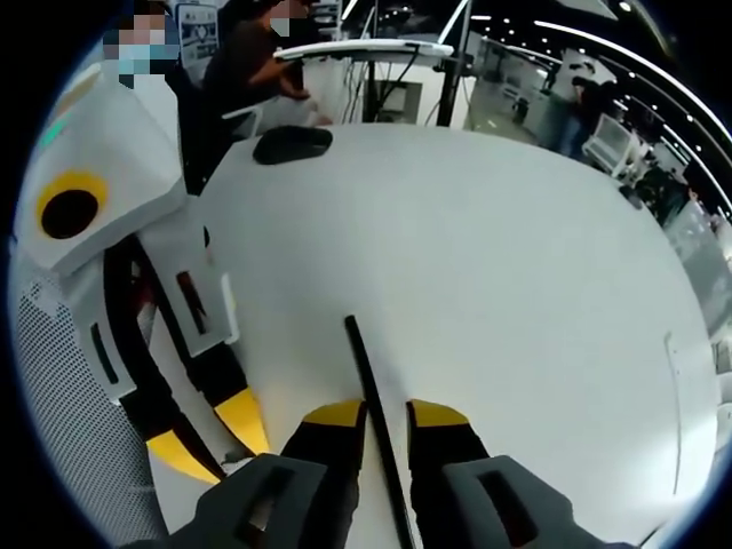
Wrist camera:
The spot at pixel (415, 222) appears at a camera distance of 20.1 cm.
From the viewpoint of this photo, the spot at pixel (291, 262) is 17.1 cm away.
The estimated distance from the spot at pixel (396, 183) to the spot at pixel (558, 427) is 25.9 cm.
